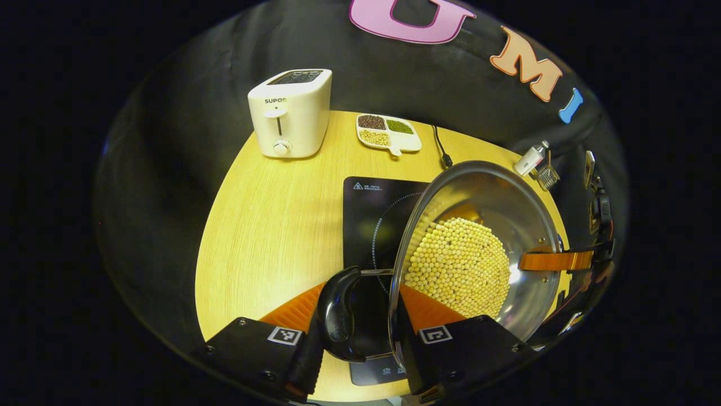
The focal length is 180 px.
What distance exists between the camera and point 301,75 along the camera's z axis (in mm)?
265

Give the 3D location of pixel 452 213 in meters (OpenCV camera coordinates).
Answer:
(0.106, 0.010, 0.191)

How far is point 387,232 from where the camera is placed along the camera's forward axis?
0.713ft

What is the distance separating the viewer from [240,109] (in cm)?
36.7

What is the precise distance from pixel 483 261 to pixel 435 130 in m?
0.46

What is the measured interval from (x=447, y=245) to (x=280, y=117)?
0.998ft

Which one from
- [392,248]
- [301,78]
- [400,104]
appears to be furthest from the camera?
[400,104]

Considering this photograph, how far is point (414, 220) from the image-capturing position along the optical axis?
115mm

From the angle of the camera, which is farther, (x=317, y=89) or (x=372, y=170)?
(x=372, y=170)

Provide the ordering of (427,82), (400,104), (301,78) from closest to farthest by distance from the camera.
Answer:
(301,78), (427,82), (400,104)

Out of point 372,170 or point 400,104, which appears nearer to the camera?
point 372,170

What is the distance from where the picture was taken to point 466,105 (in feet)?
1.30

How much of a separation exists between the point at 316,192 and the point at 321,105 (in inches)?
7.02

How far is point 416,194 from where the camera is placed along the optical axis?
256 mm

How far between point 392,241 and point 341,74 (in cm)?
46.4

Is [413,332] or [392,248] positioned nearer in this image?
[413,332]

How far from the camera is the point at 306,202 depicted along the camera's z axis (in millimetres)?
269

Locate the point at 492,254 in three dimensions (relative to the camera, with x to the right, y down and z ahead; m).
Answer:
(0.172, 0.072, 0.184)

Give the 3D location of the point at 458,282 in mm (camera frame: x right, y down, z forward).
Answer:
(106, 95, 161)

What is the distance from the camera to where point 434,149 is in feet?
1.36

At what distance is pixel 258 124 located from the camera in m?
0.23

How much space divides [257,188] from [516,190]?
1.249ft

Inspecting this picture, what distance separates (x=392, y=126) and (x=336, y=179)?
0.25m
